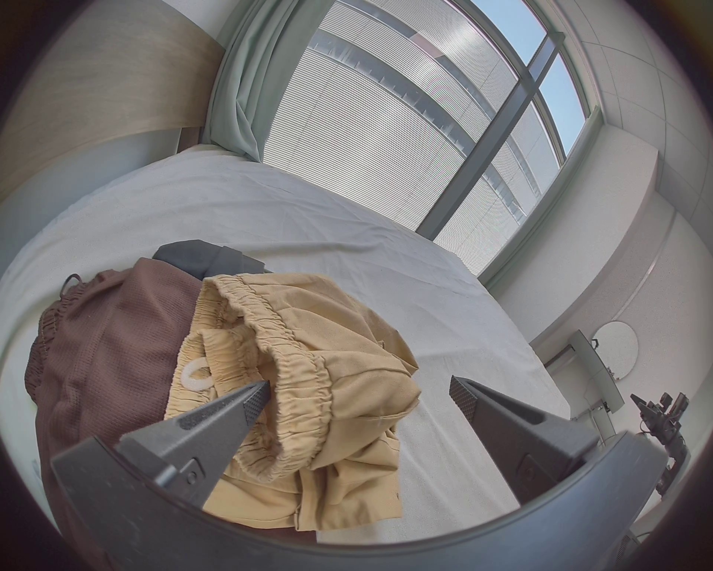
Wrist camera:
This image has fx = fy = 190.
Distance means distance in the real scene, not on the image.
Q1. How far is the spot at <352, 222> located from the spot at <192, 329>?
A1. Estimated: 680 mm.

Q2. Which one is closer up, the spot at <373, 161> or the spot at <192, 329>?
A2. The spot at <192, 329> is closer.

Q3. Is the spot at <290, 249> or the spot at <521, 360> the nearer one?
A3. Looks like the spot at <290, 249>.

Q4. How much more distant than the spot at <402, 315> is the spot at <352, 222>?
A4. 315 mm more distance.

Q5. Along the viewing direction, how far away is the spot at <461, 389>?
A5. 78 mm, roughly.

Q6. Estimate the true distance between the spot at <290, 249> and the spot at <521, 360>.
A6. ~940 mm

Q7. How far is it from the spot at <373, 161> over to the spot at <461, 389>?
A7. Somewhere around 1242 mm.

